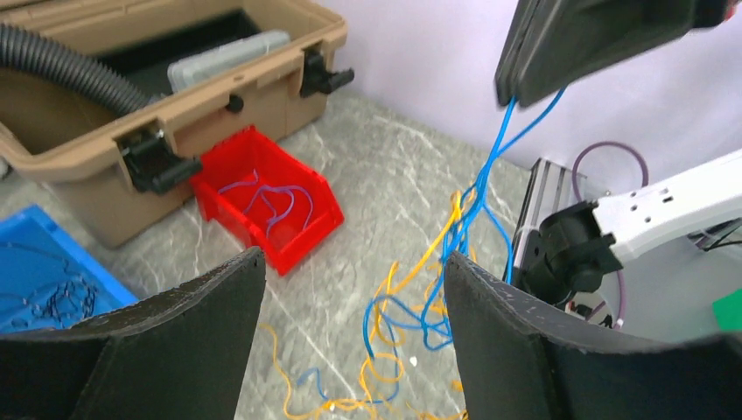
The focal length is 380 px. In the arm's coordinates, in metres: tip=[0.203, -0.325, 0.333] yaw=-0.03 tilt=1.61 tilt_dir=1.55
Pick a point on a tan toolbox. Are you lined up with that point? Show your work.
Tan toolbox: pixel (63, 149)
Going straight down, the gripper lands: below the picture
Gap right in the picture ≈ -0.249 m
Gap up in the picture ≈ 0.173 m
Picture right, in the arm's axes = (cos(yaw), sin(yaw)) = (cos(-0.03), sin(-0.03)) = (1.000, -0.030)
Picture up, in the arm's axes = (-sin(yaw), cos(yaw)) = (0.030, 1.000)
Move = gap right × picture right + gap up × picture up = -0.249 × (1.000, -0.030) + 0.173 × (0.030, 1.000) = (-0.244, 0.180) m
New position = tip + move = (0.203, -0.325) + (-0.244, 0.180) = (-0.041, -0.145) m
Distance to move = √((-0.244)² + 0.180²) = 0.303 m
Lined up (within 0.02 m)? 0.303 ≥ 0.02, so no
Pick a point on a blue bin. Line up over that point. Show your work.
Blue bin: pixel (58, 288)
Going straight down, the gripper lands: below the picture
Gap right in the picture ≈ -0.296 m
Gap up in the picture ≈ 0.121 m
Picture right, in the arm's axes = (cos(yaw), sin(yaw)) = (cos(-0.03), sin(-0.03)) = (1.000, -0.030)
Picture up, in the arm's axes = (-sin(yaw), cos(yaw)) = (0.030, 1.000)
Move = gap right × picture right + gap up × picture up = -0.296 × (1.000, -0.030) + 0.121 × (0.030, 1.000) = (-0.292, 0.130) m
New position = tip + move = (0.203, -0.325) + (-0.292, 0.130) = (-0.089, -0.195) m
Distance to move = √((-0.292)² + 0.130²) = 0.320 m
Lined up before moving (within 0.02 m)? 0.320 ≥ 0.02, so no
